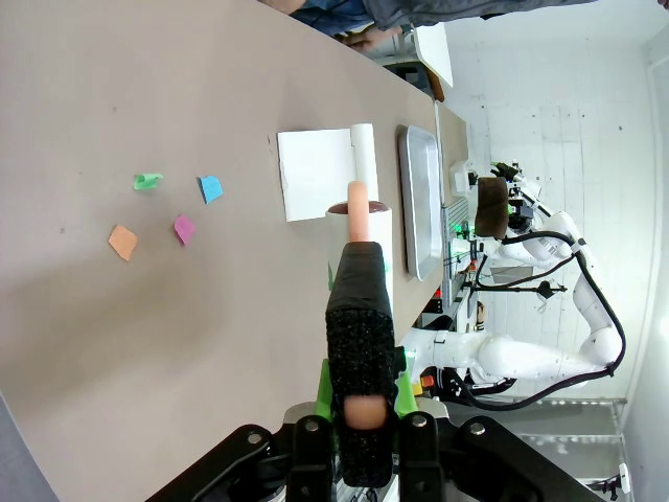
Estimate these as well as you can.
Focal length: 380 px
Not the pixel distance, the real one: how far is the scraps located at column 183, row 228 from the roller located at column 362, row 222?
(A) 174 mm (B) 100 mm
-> (A) 174 mm
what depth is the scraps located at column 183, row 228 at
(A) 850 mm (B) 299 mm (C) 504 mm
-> (B) 299 mm
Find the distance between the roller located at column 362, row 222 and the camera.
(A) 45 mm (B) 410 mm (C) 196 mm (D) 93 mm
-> (C) 196 mm
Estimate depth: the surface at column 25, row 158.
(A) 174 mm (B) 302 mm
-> (A) 174 mm
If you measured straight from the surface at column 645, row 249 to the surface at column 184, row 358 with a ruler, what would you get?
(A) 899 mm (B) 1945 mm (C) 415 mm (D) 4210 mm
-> (D) 4210 mm
